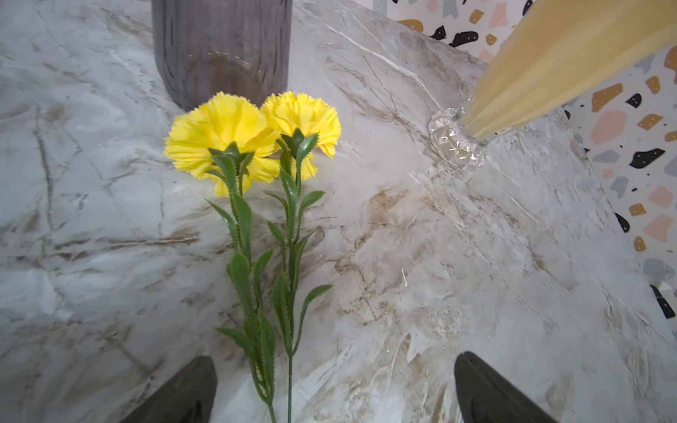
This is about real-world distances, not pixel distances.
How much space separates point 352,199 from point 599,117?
2.080 feet

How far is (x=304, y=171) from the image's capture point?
0.21 meters

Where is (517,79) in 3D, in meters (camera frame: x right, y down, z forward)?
(0.162, -0.111, 0.235)

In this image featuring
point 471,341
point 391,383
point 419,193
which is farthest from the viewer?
point 419,193

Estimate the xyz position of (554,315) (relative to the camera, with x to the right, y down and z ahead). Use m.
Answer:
(0.254, 0.115, 0.293)

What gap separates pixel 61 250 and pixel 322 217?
0.570 ft

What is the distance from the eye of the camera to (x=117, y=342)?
0.464 ft

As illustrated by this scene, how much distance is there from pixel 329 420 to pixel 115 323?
14.8cm

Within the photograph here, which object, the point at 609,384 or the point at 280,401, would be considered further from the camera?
the point at 609,384

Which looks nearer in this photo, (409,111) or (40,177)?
(40,177)

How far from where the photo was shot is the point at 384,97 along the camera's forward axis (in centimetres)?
32.6

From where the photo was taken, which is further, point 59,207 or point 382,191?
point 382,191

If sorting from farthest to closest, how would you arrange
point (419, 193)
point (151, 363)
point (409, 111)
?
point (409, 111) > point (419, 193) > point (151, 363)

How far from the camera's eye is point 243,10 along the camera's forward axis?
0.16 meters

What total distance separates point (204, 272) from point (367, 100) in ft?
0.82

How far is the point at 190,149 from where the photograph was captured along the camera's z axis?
0.543 ft

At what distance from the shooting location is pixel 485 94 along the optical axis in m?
0.27

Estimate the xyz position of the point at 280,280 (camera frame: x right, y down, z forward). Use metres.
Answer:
(-0.041, 0.046, 0.174)

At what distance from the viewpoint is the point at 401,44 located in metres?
0.39

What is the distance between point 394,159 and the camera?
0.29 m

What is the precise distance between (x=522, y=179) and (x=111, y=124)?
484mm

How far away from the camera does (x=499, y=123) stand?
27.7 cm

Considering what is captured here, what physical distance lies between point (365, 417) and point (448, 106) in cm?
37.4
